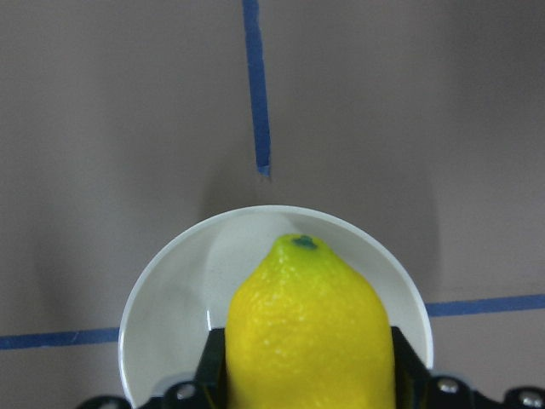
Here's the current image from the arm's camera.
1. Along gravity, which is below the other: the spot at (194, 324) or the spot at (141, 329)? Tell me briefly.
It's the spot at (194, 324).
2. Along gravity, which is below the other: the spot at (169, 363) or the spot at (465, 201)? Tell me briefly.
It's the spot at (465, 201).
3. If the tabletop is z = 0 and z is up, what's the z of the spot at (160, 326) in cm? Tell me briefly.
It's 4.6 cm up.
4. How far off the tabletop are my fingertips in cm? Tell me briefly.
The tips are 9.9 cm up.
